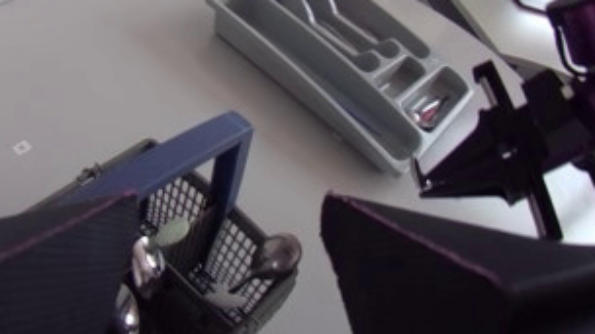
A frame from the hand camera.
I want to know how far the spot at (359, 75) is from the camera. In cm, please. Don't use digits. fifty-eight centimetres
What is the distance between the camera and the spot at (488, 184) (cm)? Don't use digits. thirty-two centimetres
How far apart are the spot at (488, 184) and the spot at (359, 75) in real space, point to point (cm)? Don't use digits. thirty centimetres
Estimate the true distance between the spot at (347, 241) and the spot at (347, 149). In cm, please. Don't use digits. forty-five centimetres
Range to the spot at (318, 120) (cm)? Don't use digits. fifty-seven centimetres
